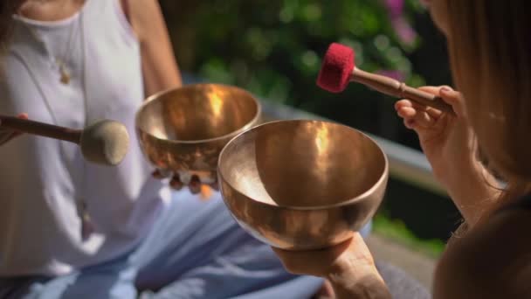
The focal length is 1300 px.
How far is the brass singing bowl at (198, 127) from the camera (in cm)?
166.3
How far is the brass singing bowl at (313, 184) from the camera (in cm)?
152.2
